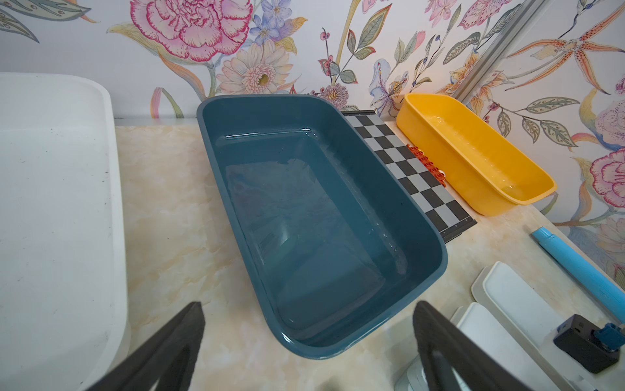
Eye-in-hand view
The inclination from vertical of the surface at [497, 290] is 87°.
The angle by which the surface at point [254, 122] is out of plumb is 10°.
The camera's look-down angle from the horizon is 48°.
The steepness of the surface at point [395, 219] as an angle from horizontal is 81°.
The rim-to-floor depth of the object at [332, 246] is 0.067 metres.
